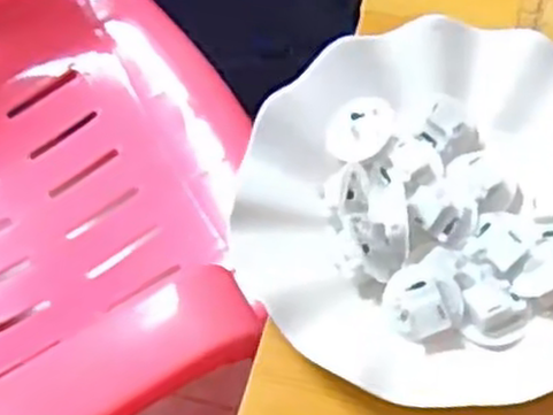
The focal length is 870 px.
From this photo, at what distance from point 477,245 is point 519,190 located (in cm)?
3.8

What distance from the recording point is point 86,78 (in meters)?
0.73

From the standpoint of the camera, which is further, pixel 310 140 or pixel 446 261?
pixel 310 140

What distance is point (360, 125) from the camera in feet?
1.30

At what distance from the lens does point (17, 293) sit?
2.290 ft

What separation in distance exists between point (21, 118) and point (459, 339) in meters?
0.51

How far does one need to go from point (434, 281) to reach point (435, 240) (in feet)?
0.08

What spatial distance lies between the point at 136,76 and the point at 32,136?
101 millimetres

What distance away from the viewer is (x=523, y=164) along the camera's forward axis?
39.9 centimetres

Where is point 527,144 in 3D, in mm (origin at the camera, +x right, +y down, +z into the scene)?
(117, -30, 402)

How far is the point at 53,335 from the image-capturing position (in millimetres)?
715

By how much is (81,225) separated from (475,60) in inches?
15.79

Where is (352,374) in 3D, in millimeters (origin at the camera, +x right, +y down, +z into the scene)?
(30, 67, 343)

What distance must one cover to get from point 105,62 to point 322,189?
400 millimetres

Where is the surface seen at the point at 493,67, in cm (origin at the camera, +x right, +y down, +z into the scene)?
(10.4, -6.7, 41.2)

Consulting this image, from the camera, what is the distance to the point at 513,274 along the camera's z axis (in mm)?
363

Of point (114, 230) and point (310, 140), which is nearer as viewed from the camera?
point (310, 140)

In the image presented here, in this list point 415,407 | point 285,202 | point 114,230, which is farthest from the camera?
point 114,230

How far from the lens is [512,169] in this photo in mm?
399

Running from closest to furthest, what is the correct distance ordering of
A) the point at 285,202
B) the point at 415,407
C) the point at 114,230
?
1. the point at 415,407
2. the point at 285,202
3. the point at 114,230

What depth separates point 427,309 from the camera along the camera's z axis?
34.6cm

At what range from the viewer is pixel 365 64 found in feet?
1.35
